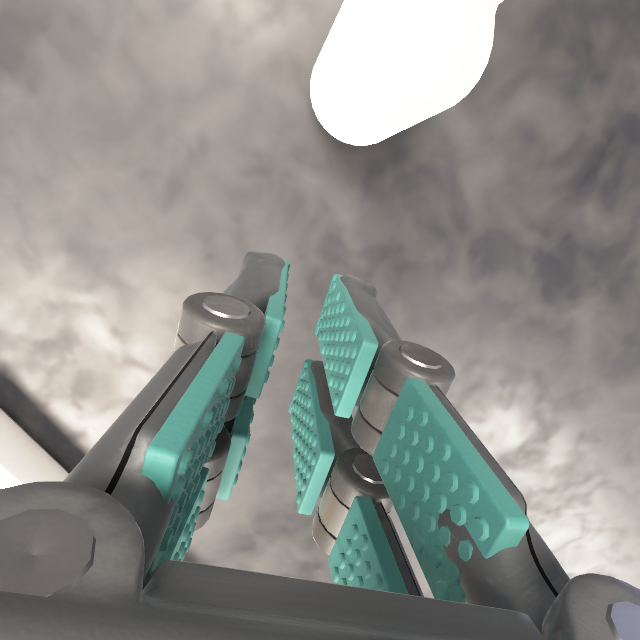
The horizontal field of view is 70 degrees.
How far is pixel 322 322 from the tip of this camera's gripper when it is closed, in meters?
0.02

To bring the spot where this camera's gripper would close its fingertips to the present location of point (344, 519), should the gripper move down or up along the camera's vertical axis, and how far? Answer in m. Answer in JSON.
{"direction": "down", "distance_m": 0.031}

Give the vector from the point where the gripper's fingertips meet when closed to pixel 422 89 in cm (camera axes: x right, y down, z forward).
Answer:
(4.6, -9.7, 3.6)

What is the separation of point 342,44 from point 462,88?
0.05 metres

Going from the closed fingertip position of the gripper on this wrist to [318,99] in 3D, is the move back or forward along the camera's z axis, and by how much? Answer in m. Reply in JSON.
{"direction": "forward", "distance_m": 0.111}

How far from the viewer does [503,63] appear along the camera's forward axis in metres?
0.27

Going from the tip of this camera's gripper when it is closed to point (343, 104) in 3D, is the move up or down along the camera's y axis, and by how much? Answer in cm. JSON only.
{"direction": "up", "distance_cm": 11.1}

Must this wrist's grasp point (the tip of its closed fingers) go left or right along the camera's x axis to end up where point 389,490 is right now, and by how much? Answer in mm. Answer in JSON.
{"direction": "right", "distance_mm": 21}

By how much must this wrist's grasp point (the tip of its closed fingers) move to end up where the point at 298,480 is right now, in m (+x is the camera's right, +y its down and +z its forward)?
(0.003, 0.028, -0.011)

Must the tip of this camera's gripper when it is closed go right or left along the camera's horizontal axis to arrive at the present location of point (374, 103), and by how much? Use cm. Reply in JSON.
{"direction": "right", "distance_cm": 3.0}

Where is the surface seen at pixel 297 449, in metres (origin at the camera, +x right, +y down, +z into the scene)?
(-0.006, 0.037, 0.129)

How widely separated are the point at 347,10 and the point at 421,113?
0.148 feet

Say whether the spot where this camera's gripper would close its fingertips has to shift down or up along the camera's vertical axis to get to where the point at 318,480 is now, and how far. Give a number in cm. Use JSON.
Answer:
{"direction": "down", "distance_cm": 2.6}

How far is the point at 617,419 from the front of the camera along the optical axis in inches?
14.81

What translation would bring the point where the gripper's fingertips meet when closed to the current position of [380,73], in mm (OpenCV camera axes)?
(30, -102, 36)

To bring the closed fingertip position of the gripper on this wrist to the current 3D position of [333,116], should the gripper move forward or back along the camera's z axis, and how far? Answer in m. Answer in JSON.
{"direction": "forward", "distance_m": 0.103}

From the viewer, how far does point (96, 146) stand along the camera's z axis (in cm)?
26.7

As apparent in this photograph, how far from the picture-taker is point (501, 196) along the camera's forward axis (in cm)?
29.7

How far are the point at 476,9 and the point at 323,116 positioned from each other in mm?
129

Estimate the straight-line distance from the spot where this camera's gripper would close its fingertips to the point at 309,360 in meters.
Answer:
0.02
